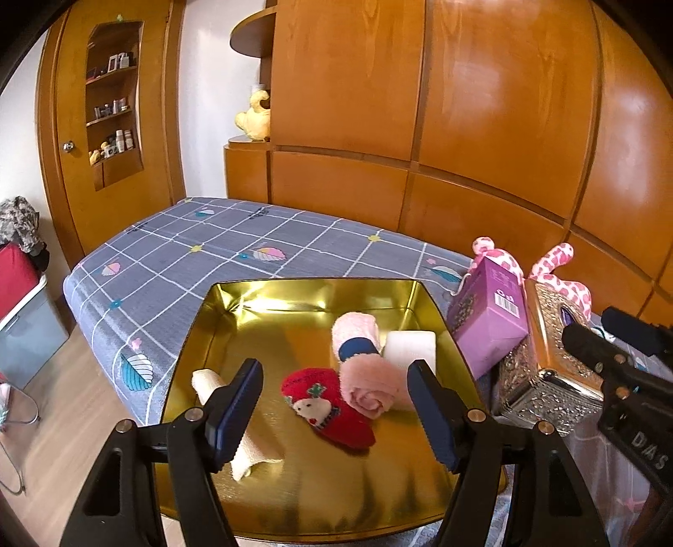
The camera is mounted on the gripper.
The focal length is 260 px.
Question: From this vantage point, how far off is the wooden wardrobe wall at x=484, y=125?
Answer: I'd say 14.5 inches.

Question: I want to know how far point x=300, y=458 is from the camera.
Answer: 7.8 inches.

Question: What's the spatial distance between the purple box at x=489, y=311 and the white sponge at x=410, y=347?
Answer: The distance is about 3.9 inches.

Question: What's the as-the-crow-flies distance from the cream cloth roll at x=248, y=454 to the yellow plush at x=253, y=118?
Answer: Estimated: 31.8 inches.

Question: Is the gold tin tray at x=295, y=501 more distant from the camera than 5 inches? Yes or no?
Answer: yes

